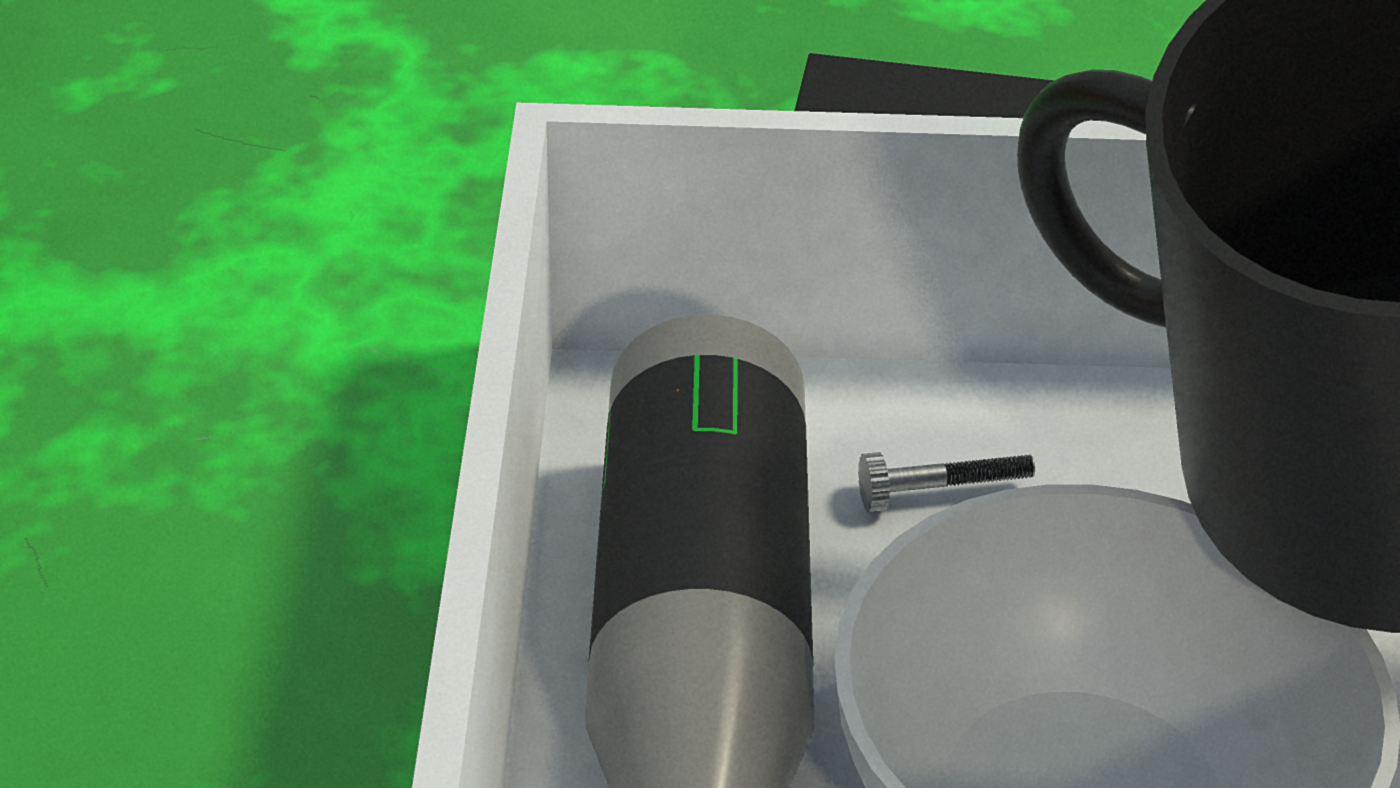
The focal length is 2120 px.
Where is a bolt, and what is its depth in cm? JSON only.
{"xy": [933, 476], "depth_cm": 51.8}
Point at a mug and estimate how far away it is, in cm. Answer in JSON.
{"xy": [1241, 334], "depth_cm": 37.4}
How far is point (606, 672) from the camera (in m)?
0.43
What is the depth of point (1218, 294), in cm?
37.1
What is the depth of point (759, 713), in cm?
41.9
